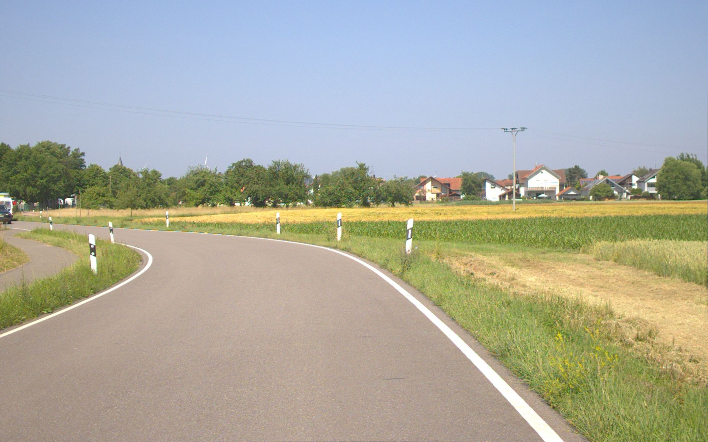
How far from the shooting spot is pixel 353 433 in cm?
819

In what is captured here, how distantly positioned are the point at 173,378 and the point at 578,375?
3.75m

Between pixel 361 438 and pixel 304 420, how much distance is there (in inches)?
29.9

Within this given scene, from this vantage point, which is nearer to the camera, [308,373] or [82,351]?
[308,373]

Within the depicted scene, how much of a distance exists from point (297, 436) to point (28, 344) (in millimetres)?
7480

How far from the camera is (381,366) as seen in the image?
447 inches

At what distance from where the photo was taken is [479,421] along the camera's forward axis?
8375 millimetres

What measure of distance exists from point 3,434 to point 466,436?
123 inches

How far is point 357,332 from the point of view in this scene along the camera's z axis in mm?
14374

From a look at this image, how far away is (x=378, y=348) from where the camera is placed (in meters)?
12.8

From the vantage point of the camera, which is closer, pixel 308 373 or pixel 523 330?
pixel 308 373

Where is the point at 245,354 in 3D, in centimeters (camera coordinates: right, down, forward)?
(-106, 137, 1266)

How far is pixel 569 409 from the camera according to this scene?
8.79m

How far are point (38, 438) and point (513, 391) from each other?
142 inches

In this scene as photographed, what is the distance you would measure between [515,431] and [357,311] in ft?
29.7

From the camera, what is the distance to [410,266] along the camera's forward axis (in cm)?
2492

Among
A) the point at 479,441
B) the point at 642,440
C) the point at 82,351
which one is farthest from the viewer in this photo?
the point at 82,351

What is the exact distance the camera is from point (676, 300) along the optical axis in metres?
26.3

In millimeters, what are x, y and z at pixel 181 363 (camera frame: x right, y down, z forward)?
(-1624, 1397, 12052)

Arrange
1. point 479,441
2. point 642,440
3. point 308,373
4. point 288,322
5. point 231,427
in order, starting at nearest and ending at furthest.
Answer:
point 642,440, point 479,441, point 231,427, point 308,373, point 288,322

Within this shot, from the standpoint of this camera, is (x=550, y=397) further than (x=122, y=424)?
Yes

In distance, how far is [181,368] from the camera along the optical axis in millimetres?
11686

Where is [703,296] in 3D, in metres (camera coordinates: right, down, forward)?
(7.51, 1.70, 27.02)
